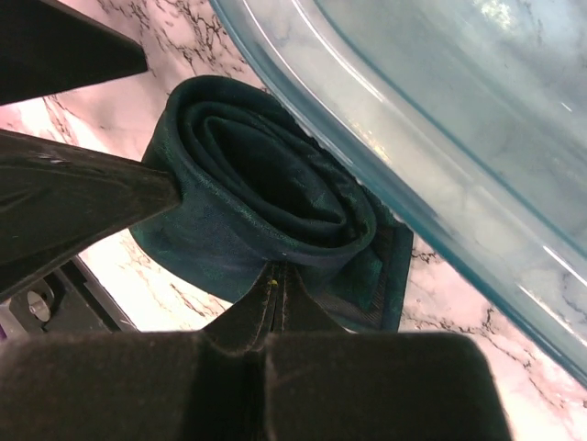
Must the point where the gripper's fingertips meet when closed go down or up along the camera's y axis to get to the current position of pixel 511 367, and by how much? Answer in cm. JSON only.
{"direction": "down", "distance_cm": 3.8}

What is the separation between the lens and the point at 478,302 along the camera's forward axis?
14.0 cm

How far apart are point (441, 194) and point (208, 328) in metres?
0.096

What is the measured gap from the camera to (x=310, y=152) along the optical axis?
138mm

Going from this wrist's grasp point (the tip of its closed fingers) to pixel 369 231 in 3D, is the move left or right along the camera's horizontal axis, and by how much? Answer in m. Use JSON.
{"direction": "right", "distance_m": 0.033}

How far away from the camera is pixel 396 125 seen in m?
0.133

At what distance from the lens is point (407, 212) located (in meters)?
0.138

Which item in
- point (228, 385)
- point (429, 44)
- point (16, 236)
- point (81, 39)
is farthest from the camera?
point (81, 39)

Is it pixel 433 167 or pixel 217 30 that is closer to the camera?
pixel 433 167

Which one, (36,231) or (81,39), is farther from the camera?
(81,39)

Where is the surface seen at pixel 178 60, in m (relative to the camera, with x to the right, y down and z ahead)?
(-0.055, -0.076, 0.169)

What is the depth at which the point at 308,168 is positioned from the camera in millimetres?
134

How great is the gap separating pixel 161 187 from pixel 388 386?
0.310 feet

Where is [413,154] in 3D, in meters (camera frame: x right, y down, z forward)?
(0.043, -0.025, 0.133)

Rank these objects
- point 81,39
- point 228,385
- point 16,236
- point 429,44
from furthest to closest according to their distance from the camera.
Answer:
1. point 81,39
2. point 429,44
3. point 16,236
4. point 228,385

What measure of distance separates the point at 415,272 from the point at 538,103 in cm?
7.3

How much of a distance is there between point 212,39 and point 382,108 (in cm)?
8.2

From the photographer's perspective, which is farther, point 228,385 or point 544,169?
point 544,169

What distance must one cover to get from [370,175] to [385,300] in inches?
2.13

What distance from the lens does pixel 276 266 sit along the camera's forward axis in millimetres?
135

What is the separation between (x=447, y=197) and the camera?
0.133 metres

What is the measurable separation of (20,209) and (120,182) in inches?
1.00

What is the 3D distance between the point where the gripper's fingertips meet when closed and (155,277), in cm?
12.1

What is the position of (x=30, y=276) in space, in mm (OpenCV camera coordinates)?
(-78, 16, 104)

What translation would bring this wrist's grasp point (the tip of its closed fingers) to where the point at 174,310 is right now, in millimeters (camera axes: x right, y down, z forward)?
(-73, 38, 86)

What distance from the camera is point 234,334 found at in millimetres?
77

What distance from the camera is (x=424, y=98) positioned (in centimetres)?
12.5
